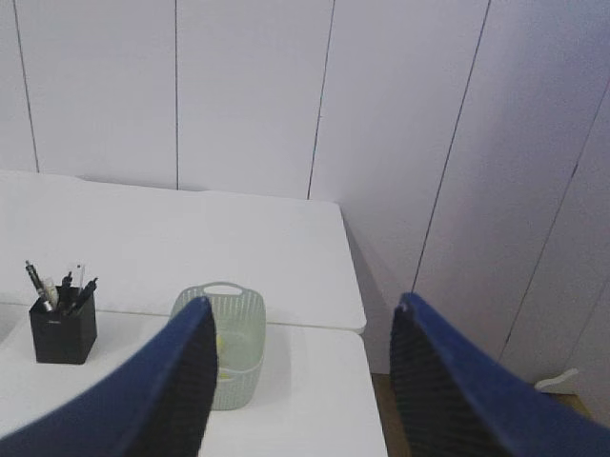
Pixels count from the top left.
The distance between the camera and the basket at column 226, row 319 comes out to 0.87 metres.
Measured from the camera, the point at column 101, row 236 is 1.12 metres away.
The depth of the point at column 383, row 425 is 1.65 metres.
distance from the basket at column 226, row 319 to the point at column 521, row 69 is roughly 1.01 metres
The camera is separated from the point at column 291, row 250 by 1.16 metres.
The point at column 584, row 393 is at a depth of 1.83 metres.
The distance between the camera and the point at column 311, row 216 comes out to 1.34 metres.
